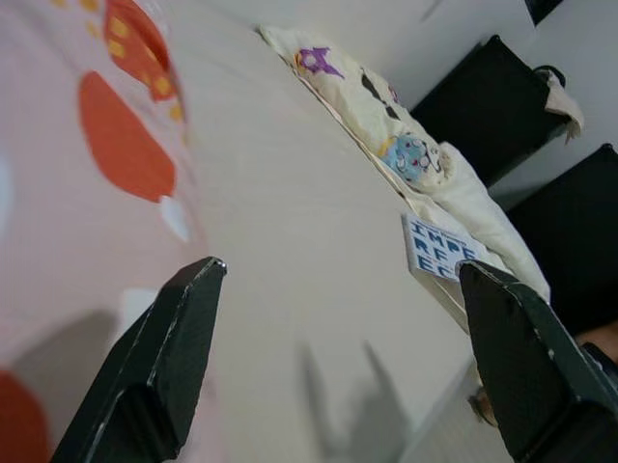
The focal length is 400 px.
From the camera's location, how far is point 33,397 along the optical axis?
10.5cm

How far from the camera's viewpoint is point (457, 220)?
102.0 cm

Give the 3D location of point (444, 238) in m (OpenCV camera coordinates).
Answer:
(0.262, 0.017, 0.756)

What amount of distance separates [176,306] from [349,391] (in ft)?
1.014

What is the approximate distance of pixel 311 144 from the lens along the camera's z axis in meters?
0.725

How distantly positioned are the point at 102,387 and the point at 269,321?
0.282 m

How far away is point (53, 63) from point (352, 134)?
0.825 meters

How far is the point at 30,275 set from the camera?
11.8cm

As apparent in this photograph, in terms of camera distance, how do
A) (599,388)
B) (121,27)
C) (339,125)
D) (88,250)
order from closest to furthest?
(599,388)
(88,250)
(121,27)
(339,125)

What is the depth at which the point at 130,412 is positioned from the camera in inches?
2.64

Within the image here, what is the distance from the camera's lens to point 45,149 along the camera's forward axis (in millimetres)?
147

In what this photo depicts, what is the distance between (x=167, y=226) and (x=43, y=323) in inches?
3.10

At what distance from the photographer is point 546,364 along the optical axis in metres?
0.072

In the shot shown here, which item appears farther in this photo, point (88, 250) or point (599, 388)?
point (88, 250)

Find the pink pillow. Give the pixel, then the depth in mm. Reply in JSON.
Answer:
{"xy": [87, 193], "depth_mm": 152}

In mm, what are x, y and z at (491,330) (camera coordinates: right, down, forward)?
(44, 24, 93)

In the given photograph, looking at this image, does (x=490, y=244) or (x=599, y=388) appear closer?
(x=599, y=388)

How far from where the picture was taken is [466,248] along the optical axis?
770mm
